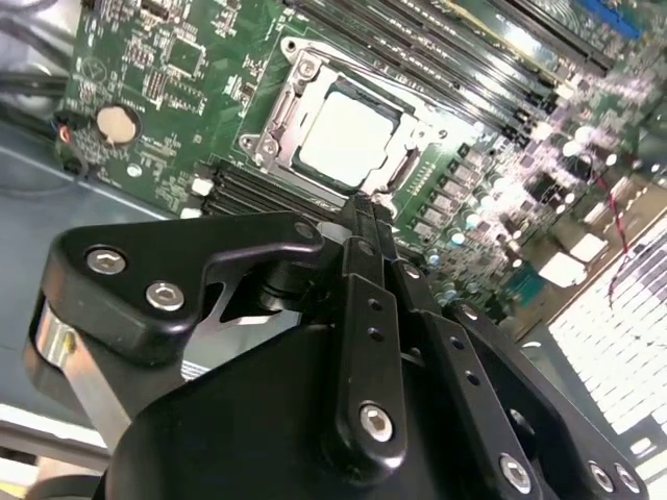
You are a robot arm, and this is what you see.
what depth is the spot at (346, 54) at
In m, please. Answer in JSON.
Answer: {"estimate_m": 0.207}
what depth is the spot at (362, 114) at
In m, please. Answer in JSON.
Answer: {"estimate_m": 0.216}
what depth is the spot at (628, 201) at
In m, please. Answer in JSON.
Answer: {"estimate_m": 0.235}
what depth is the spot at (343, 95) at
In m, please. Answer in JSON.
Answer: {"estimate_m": 0.212}
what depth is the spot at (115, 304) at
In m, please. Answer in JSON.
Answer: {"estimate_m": 0.066}
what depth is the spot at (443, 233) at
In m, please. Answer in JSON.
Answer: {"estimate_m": 0.264}
